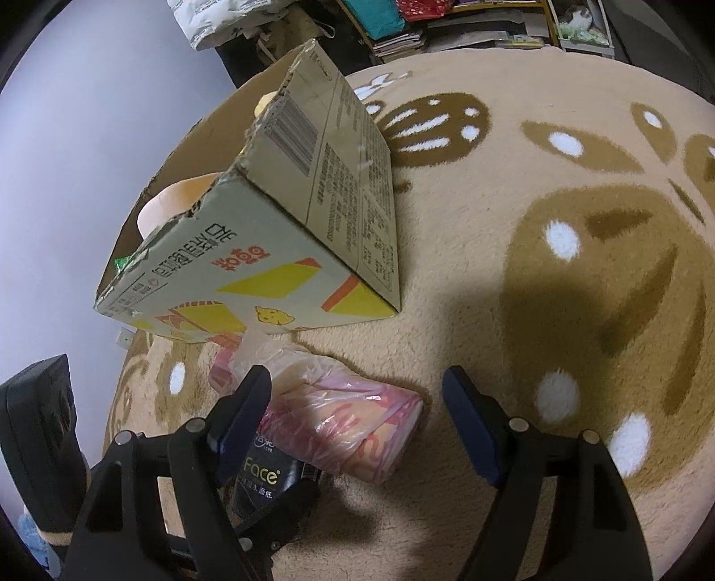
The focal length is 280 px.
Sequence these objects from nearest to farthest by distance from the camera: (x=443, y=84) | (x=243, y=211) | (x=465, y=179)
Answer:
1. (x=243, y=211)
2. (x=465, y=179)
3. (x=443, y=84)

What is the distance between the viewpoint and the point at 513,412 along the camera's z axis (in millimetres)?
95

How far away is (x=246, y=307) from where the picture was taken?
0.442 feet

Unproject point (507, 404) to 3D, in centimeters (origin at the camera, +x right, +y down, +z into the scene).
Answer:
(6.4, 4.6, 9.8)

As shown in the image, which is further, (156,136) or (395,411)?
(156,136)

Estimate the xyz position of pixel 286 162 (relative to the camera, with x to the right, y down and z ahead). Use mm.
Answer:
(-21, -40, 74)

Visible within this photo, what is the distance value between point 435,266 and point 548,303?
0.062 metres

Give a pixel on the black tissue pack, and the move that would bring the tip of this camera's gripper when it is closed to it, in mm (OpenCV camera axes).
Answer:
[264, 481], offset (-49, 59, -15)

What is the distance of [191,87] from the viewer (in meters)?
0.762

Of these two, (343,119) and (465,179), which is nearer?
(343,119)

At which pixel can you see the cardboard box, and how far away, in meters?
(286, 250), 0.088 meters

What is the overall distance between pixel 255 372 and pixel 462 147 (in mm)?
189

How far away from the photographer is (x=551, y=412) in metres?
0.086

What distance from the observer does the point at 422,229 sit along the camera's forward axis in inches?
6.16

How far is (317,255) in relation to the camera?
0.300 feet

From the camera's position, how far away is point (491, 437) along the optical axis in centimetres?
6.1

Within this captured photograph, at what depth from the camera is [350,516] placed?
105 millimetres

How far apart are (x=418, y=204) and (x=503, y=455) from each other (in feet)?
0.487

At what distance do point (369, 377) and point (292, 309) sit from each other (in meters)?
0.052
